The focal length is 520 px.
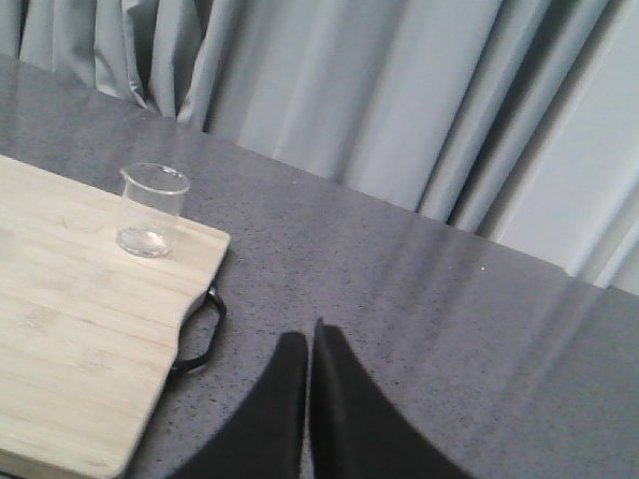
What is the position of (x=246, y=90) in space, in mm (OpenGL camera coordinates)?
(-109, 222, -779)

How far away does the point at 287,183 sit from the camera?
28.36 inches

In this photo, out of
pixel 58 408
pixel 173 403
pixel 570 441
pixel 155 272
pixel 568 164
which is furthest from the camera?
pixel 568 164

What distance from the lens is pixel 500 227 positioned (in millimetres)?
798

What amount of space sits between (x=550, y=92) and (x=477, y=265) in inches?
10.09

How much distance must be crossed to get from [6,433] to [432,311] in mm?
392

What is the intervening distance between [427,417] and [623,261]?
20.76 inches

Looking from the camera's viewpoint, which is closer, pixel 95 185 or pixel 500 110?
pixel 95 185

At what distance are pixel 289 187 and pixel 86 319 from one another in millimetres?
406

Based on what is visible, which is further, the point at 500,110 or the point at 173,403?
the point at 500,110

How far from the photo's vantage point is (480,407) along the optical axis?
429 mm

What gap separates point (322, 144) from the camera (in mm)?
773

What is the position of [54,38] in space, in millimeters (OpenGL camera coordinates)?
(-377, 286, -742)

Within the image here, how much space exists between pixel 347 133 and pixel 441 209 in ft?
0.60

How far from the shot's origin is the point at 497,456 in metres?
0.39

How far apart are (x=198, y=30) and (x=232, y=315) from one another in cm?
48.1

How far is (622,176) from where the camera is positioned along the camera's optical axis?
2.394 ft

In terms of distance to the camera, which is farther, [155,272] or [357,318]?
[357,318]

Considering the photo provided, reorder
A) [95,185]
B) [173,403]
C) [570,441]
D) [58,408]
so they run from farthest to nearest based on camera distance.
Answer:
[95,185]
[570,441]
[173,403]
[58,408]

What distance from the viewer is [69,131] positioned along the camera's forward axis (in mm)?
616

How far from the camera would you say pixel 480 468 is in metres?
0.37

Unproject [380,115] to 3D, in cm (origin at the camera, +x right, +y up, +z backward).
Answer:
(8.9, 18.0, -76.0)

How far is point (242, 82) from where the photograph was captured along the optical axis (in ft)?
2.54
